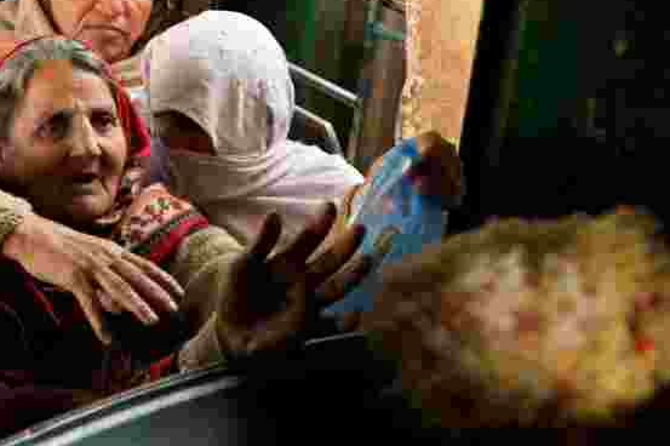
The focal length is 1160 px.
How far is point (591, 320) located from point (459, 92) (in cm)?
151

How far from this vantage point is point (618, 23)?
882 mm

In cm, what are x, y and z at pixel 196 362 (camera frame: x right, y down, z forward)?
(-16, 16, 135)

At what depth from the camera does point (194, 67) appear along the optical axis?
205 centimetres

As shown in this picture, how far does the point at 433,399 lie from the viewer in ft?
2.48

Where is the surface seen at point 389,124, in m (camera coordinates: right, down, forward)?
(0.14, -0.25, 2.93)

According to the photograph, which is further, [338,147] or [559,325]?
[338,147]

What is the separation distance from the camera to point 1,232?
156 cm

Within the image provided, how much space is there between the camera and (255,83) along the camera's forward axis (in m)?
2.11

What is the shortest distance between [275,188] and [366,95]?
61 centimetres

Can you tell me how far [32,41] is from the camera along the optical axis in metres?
1.79

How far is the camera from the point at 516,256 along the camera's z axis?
73cm

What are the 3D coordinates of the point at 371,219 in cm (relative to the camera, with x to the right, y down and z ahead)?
(5, 0, 149)

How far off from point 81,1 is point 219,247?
31.1 inches

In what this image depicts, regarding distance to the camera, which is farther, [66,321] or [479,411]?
[66,321]

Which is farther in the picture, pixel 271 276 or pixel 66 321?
pixel 66 321

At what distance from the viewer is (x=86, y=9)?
2.25m

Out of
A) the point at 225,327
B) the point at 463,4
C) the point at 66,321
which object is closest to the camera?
the point at 225,327

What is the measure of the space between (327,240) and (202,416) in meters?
0.77

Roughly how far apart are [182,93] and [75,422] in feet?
4.02

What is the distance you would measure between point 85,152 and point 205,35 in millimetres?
496

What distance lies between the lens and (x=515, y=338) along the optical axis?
726 millimetres

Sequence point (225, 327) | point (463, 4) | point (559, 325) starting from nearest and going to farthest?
point (559, 325) → point (225, 327) → point (463, 4)
